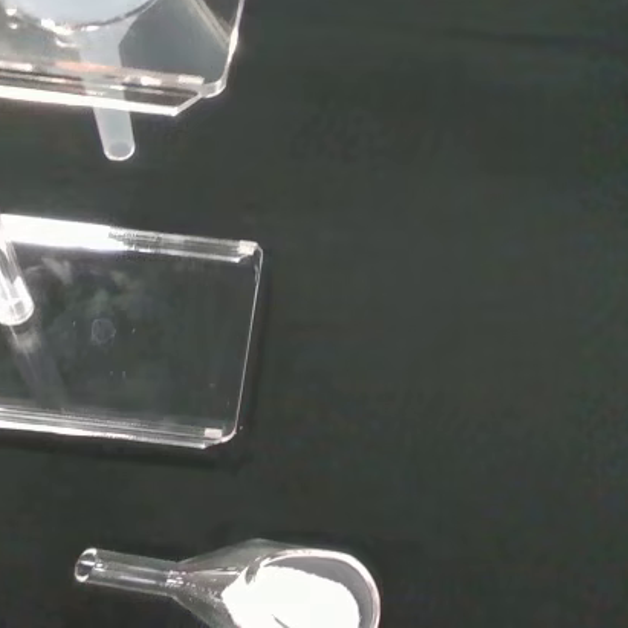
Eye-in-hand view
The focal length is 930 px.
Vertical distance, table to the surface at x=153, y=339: 0 centimetres
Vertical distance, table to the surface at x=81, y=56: 18 centimetres
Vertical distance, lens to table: 34 centimetres
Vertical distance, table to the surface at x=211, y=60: 19 centimetres
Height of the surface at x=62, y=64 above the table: 18 centimetres
